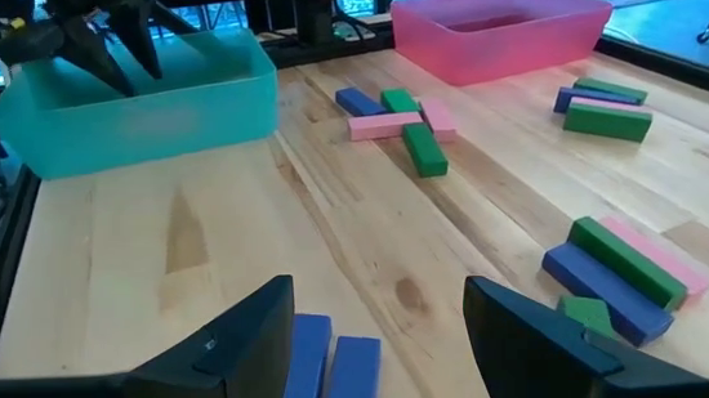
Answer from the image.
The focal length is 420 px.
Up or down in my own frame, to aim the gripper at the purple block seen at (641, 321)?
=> down
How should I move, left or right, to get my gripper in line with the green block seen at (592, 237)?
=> right
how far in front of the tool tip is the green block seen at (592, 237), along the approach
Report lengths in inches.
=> around 6.3 inches
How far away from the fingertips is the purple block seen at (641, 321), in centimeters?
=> around 20.2 centimeters
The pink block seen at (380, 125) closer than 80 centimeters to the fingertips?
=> yep
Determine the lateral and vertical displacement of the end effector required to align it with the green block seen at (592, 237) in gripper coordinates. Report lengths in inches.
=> 5.9 inches to the right, then 2.1 inches down
